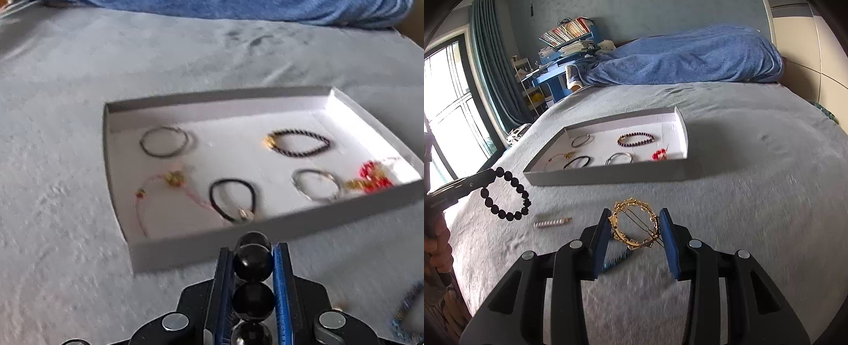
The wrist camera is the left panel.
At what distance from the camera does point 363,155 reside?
1.169 feet

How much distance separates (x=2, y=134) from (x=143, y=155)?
180 millimetres

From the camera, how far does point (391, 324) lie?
0.20 meters

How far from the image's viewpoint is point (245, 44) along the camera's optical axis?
0.62 metres

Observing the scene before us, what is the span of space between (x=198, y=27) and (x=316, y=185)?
0.57m

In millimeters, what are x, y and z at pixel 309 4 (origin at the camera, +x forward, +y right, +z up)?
(889, 280, 512)

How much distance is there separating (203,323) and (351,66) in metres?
0.68

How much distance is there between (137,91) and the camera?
0.44m

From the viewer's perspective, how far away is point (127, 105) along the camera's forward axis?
342mm

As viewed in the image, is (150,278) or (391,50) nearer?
(150,278)

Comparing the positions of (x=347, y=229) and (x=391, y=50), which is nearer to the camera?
(x=347, y=229)

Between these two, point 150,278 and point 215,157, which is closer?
point 150,278

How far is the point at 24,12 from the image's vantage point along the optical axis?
68.2 cm

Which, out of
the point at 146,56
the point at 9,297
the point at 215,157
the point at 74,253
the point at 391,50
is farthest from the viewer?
the point at 391,50

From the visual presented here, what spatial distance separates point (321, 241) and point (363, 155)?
0.15 meters

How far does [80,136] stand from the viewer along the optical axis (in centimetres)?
34.5

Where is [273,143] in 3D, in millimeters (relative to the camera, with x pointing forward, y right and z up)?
(349, 64, 31)

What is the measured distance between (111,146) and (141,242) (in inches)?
6.33

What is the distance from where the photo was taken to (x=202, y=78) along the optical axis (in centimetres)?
49.0

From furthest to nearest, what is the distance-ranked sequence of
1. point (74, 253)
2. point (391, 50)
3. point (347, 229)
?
point (391, 50) → point (347, 229) → point (74, 253)

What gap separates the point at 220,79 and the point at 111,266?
350 mm

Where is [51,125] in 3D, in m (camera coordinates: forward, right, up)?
(0.356, -0.189, 0.054)

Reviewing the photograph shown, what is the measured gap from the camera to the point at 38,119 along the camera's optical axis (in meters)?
0.37
